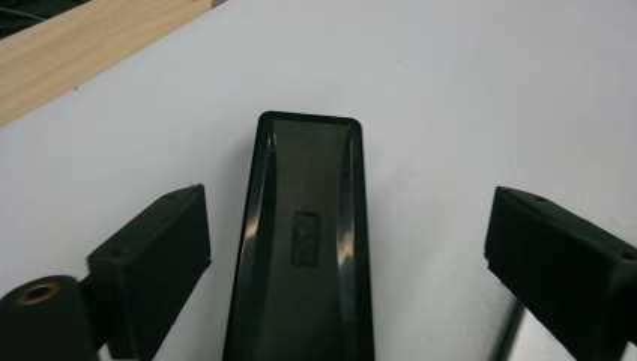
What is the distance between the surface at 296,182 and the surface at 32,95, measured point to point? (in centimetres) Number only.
17.0

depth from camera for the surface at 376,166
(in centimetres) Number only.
18.0

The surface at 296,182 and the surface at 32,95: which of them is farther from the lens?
surface at 32,95

